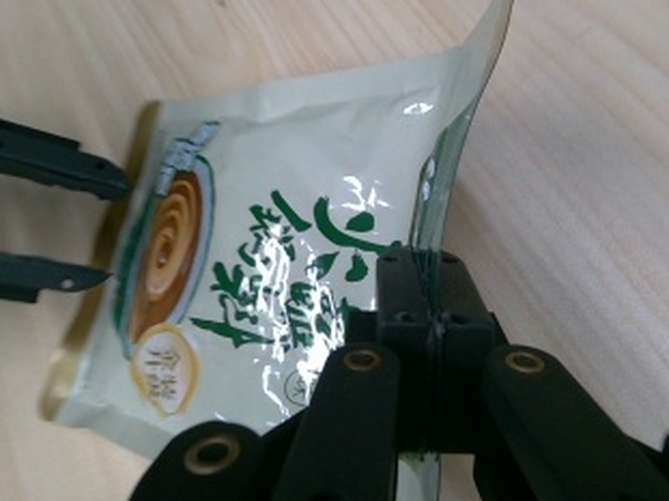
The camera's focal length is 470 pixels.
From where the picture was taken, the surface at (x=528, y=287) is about 13.8 centimetres away.
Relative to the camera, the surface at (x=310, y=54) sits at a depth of 18.4 centimetres.
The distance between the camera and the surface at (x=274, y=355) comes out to 13.3 centimetres.
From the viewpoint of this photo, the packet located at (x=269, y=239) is 14.2 centimetres away.
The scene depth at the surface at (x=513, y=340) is 13.6 centimetres.
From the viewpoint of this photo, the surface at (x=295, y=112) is 16.8 centimetres away.
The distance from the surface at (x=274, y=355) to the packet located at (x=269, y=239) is 3.4 centimetres.
